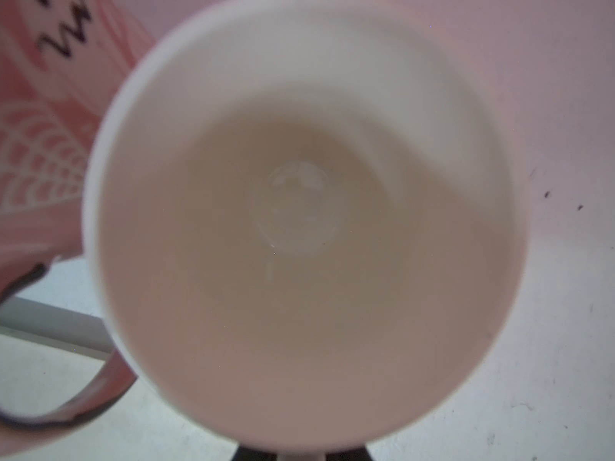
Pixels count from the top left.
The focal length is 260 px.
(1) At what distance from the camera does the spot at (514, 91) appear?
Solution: Estimated at 144 mm.
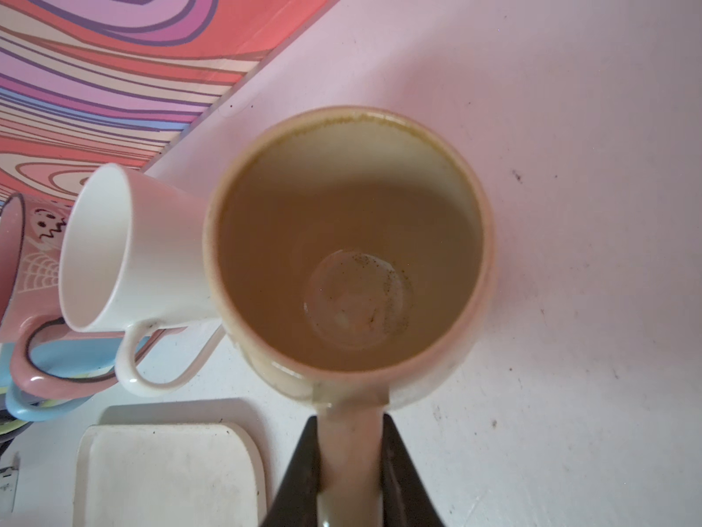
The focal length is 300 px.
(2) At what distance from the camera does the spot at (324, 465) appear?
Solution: Estimated at 69 mm.
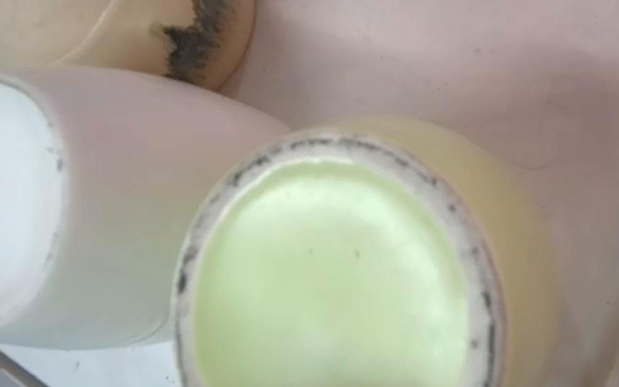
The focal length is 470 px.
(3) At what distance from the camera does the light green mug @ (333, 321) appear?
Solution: Estimated at 73 mm.
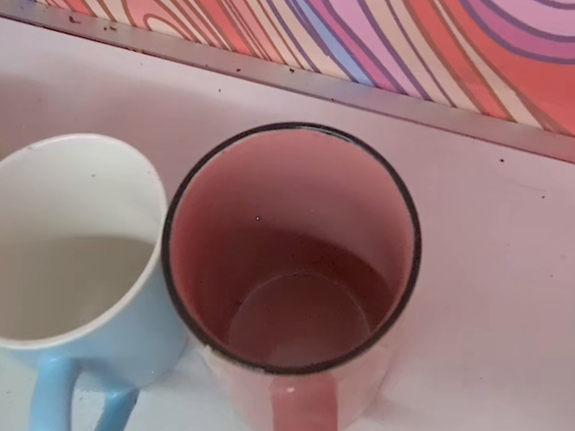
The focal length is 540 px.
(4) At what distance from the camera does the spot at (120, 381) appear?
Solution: Estimated at 233 mm.
